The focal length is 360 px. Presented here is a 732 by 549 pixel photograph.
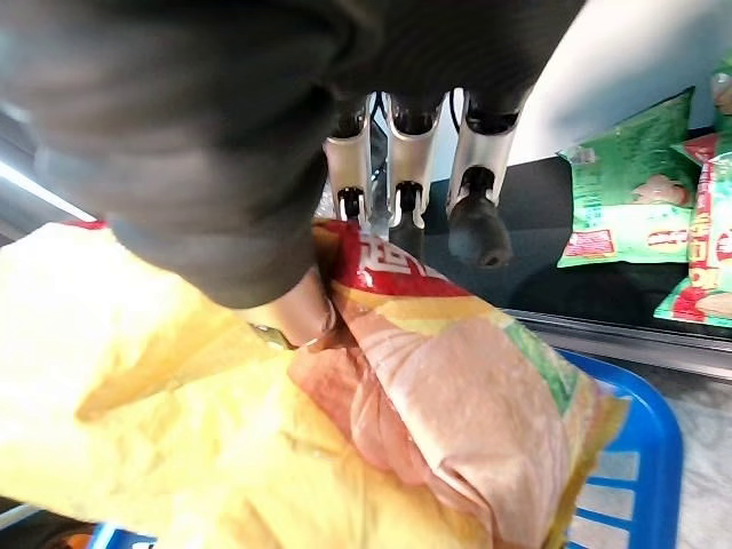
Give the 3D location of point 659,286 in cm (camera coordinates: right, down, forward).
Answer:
(36.7, -0.7, 42.7)

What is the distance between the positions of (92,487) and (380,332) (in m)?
0.093

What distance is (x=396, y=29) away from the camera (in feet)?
0.174

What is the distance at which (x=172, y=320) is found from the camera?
0.357 ft

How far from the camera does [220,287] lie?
0.069 meters

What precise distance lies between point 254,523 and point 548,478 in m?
0.074

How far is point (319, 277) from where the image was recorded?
9.7cm

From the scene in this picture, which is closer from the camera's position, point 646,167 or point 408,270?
point 408,270

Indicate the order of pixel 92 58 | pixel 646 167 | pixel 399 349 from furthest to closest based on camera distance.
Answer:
pixel 646 167, pixel 399 349, pixel 92 58

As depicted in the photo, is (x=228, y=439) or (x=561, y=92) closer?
(x=228, y=439)

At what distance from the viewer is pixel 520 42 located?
0.063 m

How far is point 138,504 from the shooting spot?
0.337ft

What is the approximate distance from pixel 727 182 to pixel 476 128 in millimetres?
384

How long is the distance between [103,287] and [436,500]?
0.382 ft

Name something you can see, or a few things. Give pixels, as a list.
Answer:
- yellow bag (287, 459)

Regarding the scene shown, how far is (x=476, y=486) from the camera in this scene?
0.083 metres

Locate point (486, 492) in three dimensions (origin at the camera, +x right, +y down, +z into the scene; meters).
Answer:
(0.032, 0.046, 0.083)

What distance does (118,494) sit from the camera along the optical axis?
0.103 meters
